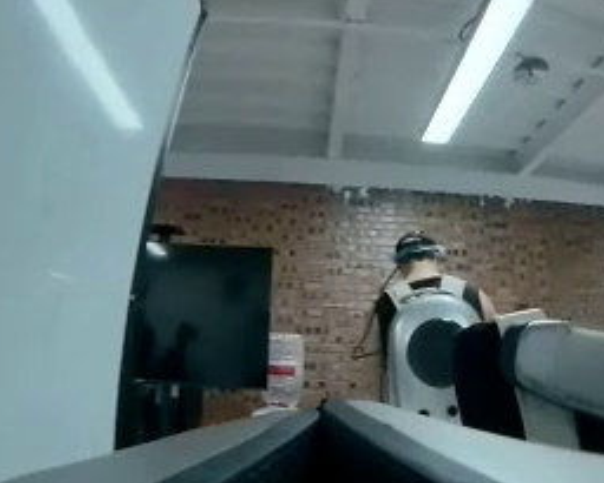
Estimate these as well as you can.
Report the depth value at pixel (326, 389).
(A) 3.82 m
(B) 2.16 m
(B) 2.16 m

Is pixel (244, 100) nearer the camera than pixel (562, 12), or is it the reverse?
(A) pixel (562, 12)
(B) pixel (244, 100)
(A) pixel (562, 12)

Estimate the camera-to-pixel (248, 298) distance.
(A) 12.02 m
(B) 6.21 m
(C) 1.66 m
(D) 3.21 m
(C) 1.66 m

